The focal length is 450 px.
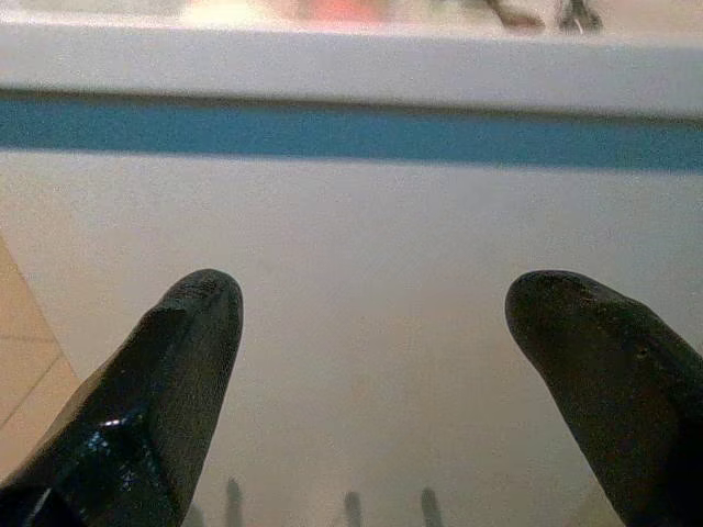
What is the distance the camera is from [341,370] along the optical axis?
0.410 meters

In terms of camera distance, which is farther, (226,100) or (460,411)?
(460,411)

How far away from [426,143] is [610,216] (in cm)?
13.3

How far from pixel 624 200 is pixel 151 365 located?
0.304 m

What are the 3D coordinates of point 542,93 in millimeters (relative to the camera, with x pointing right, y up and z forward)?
(104, 89, 242)

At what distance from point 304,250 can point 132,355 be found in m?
0.264

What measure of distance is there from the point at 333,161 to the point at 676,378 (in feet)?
0.800

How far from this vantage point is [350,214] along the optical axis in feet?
1.012

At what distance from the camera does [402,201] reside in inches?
11.75

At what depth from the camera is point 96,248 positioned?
1.144 ft

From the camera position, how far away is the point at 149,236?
0.336 metres

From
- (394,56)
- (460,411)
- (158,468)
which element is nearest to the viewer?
(158,468)

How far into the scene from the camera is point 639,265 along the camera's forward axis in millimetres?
313

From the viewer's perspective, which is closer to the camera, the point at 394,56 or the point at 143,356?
the point at 143,356

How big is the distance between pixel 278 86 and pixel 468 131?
11.4 centimetres

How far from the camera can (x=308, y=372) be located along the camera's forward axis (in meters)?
0.416

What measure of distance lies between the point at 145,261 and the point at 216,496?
0.404 metres

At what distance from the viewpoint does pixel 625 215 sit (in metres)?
0.290

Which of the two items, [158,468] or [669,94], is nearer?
[158,468]

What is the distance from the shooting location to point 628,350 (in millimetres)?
69

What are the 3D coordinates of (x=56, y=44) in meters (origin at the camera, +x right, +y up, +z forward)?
(-0.162, 0.116, 0.242)

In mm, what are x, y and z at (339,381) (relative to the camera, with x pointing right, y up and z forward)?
(-12, -118, 420)

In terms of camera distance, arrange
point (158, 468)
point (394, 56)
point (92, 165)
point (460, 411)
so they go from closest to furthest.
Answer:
point (158, 468), point (394, 56), point (92, 165), point (460, 411)
